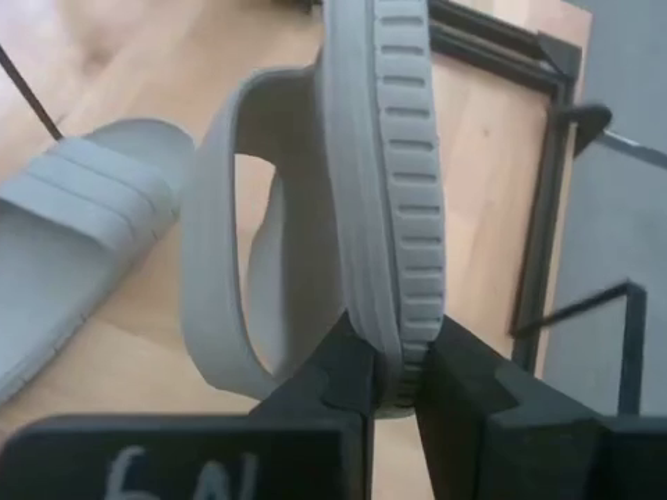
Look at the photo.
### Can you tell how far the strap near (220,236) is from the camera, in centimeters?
12.2 centimeters

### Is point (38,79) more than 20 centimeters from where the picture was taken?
Yes

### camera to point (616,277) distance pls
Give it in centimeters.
143.7 centimeters

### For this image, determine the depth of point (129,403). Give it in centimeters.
32.6 centimeters

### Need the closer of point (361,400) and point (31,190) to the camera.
Point (361,400)

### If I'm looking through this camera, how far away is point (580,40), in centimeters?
59.0 centimeters

